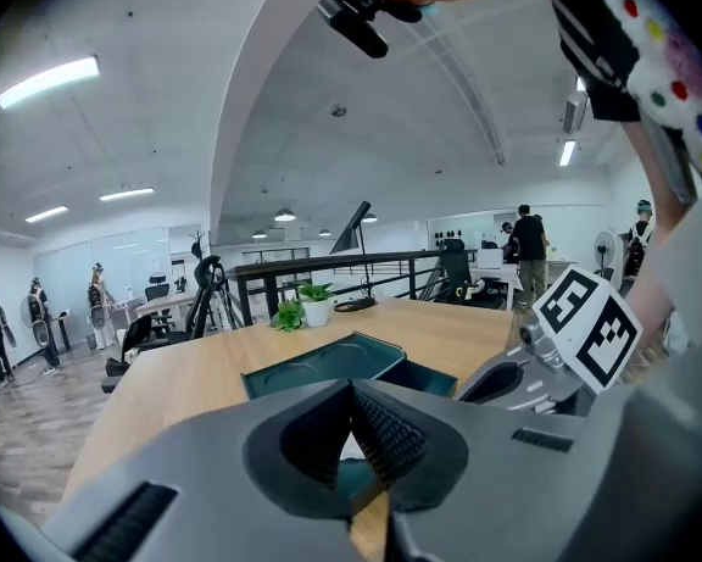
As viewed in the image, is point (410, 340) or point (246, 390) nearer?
point (246, 390)

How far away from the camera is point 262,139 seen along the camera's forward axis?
2.875 metres

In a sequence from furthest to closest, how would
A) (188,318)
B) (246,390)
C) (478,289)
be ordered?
1. (478,289)
2. (188,318)
3. (246,390)

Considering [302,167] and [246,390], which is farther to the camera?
[302,167]

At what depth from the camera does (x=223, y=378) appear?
36.1 centimetres

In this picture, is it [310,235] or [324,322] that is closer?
[324,322]

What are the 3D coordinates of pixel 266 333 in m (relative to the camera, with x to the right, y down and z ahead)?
(-0.321, 0.196, 0.644)

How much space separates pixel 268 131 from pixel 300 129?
586 mm

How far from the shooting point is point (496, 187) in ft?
13.612

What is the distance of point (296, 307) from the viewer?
667 millimetres

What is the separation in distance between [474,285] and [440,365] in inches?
69.56

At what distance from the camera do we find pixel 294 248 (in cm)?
619.6

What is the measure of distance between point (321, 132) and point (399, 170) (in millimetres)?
2615

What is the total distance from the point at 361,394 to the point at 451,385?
0.221 metres

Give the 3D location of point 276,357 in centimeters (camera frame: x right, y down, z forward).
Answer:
(-20.8, 21.1, 46.5)

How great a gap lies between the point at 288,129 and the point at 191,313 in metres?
3.420

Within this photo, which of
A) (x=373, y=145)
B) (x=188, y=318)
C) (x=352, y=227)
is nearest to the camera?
(x=352, y=227)

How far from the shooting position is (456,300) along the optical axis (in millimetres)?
1927

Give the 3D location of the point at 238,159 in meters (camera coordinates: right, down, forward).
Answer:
(-2.432, -2.644, 3.219)

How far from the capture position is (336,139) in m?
3.313

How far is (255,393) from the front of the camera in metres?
0.224

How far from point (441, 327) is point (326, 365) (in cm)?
44.0

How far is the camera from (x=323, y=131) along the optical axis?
3006 mm
